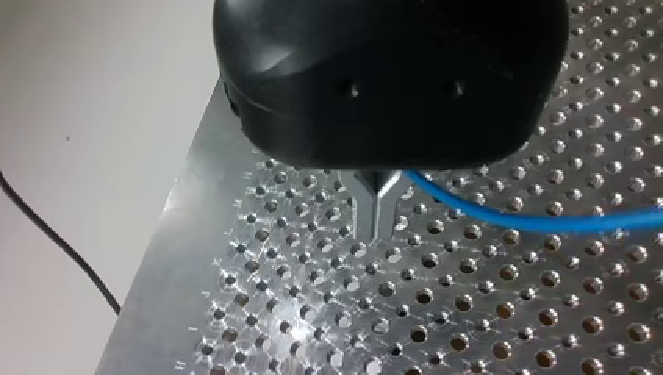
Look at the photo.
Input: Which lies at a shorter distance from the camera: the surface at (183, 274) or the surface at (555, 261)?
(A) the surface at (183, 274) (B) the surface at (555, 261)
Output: B
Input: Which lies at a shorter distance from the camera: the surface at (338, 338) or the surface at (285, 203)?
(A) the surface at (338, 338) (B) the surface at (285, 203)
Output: A
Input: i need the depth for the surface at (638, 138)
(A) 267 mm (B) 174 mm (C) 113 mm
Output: A
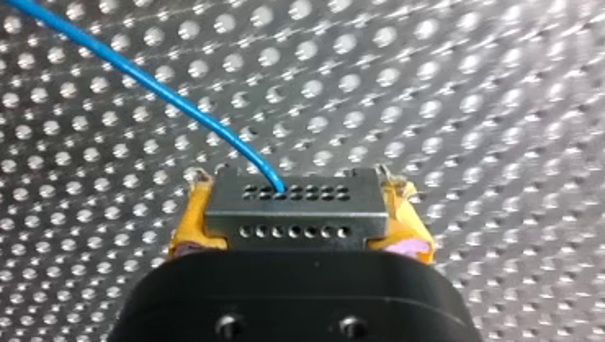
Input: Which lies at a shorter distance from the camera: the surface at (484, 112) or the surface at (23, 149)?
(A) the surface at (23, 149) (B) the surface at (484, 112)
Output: B
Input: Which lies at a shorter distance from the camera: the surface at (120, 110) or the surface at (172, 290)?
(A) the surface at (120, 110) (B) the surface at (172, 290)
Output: B
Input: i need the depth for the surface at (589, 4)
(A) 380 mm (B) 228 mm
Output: B
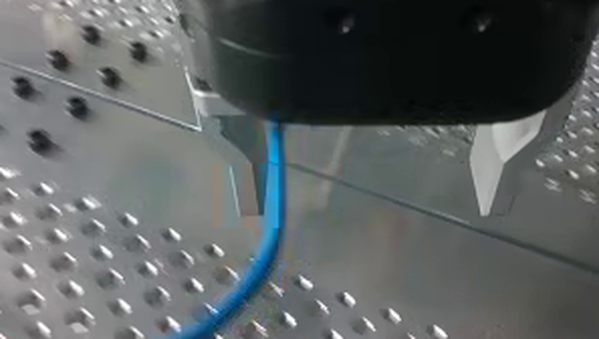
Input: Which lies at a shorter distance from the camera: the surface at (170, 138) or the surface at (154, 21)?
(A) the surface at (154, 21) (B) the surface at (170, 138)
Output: B
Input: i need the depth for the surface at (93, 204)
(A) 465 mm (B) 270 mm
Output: B
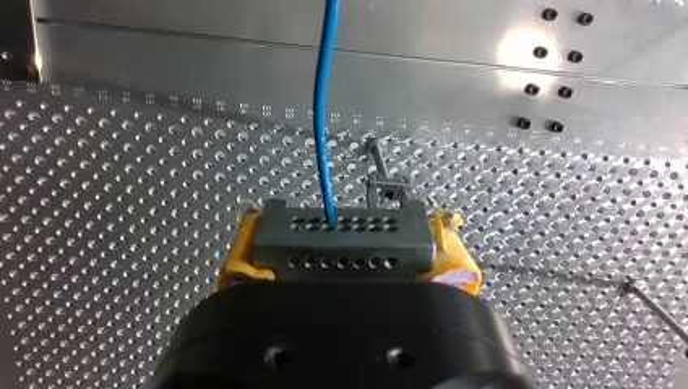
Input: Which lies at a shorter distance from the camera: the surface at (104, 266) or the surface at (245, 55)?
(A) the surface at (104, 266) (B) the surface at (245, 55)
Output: B
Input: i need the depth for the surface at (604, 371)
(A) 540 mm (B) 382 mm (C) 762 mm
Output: A
